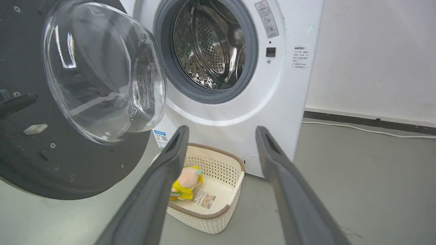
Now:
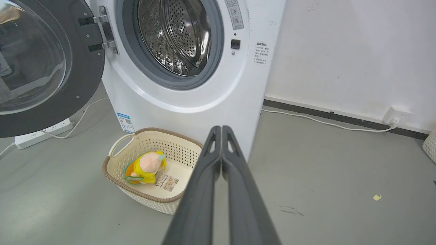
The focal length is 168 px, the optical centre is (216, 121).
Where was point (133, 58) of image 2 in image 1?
[170, 77]
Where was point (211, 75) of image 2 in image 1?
[246, 85]
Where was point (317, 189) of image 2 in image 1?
[375, 206]
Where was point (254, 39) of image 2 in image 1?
[292, 44]
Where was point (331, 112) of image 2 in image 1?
[378, 119]
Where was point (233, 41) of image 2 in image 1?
[268, 49]
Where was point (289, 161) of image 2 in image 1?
[335, 175]
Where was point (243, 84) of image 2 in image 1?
[281, 91]
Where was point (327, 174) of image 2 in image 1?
[385, 188]
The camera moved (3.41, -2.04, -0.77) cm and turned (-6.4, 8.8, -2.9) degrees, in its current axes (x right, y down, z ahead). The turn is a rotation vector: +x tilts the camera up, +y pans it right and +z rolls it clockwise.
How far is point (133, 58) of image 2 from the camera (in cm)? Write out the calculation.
Match in image 1: (170, 77)
Lens distortion: small
Without the rotation = (170, 77) rotated by (6.4, -8.8, 2.9) degrees = (141, 50)
Shift in x = 141 - 133 = 8 px, too small to triangulate
Depth by eye ≈ 55.2 cm
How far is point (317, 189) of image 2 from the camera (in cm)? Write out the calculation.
Match in image 1: (375, 206)
Lens distortion: too large to triangulate
Depth by eye ≈ 63.9 cm
